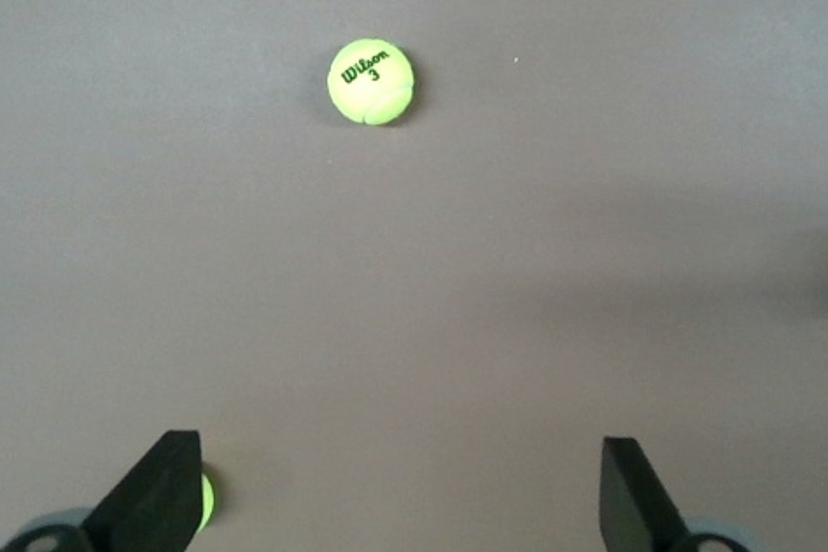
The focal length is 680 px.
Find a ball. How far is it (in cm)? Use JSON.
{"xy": [371, 79], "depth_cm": 52.5}
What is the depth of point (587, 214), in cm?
60.0
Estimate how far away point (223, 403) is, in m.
0.633
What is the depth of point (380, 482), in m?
0.642
